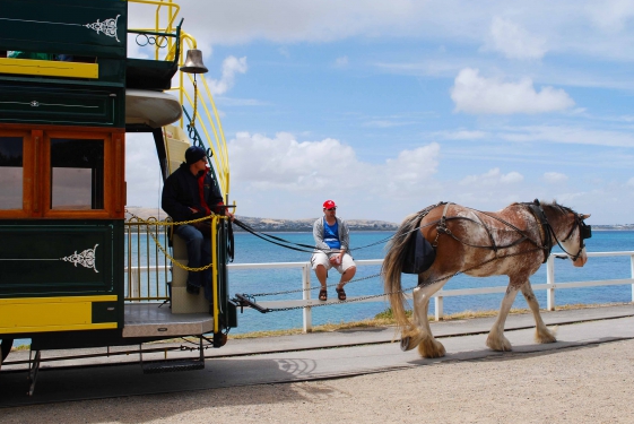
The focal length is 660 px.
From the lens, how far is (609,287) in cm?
3694

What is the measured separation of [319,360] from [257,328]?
9.85m

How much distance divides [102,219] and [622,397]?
5079 mm

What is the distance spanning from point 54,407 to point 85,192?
1.99 meters

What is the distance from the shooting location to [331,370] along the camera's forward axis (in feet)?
25.0

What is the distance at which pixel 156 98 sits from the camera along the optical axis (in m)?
6.66

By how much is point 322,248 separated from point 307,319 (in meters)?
1.30

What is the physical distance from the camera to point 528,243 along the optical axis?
29.8ft

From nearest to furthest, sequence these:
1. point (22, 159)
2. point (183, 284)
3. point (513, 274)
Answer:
point (22, 159)
point (183, 284)
point (513, 274)

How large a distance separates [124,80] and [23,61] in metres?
0.89

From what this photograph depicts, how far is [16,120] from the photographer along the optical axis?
5863 mm

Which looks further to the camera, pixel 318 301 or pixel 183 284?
pixel 318 301

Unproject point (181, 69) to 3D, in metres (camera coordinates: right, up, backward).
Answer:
(-1.64, 1.72, -8.00)

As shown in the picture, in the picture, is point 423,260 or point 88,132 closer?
point 88,132

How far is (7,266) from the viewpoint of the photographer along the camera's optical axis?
581 cm

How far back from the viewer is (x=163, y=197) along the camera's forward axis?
7.12 m

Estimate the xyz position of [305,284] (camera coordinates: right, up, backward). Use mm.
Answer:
(-182, -1164, -10631)

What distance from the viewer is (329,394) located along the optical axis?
653 centimetres

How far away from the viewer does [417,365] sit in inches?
311

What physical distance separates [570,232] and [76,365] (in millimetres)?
7129

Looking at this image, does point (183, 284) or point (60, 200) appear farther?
point (183, 284)

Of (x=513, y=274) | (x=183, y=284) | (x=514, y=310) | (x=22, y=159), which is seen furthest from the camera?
(x=514, y=310)

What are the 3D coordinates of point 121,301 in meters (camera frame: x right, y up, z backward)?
(-1.83, -0.83, -6.15)
